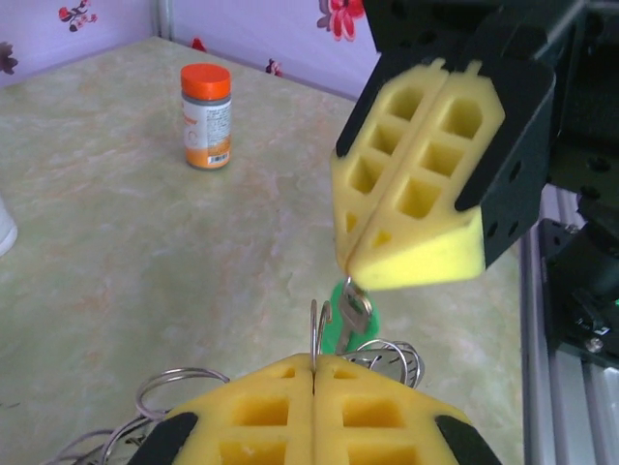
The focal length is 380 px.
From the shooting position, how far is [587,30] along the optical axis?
0.326 ft

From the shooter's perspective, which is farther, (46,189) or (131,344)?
(46,189)

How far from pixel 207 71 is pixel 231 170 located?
11.5 centimetres

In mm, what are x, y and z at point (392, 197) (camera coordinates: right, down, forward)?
(23, -10, 106)

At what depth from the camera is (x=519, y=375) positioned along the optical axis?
0.321 m

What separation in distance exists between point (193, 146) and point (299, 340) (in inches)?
9.99

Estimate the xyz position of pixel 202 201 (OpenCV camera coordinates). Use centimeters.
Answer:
(-11.7, -3.3, 41.5)

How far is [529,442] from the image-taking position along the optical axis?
28.4 centimetres

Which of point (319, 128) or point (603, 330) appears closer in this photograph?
point (603, 330)

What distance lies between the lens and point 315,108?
0.620 meters

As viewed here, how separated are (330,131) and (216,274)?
0.319m

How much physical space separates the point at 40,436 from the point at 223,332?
13.0cm

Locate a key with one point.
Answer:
(355, 306)

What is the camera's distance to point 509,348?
0.339m

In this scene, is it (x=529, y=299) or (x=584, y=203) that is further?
(x=529, y=299)

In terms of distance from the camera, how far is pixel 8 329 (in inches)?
10.97

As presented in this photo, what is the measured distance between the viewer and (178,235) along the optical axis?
373 millimetres

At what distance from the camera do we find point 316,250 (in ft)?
1.276
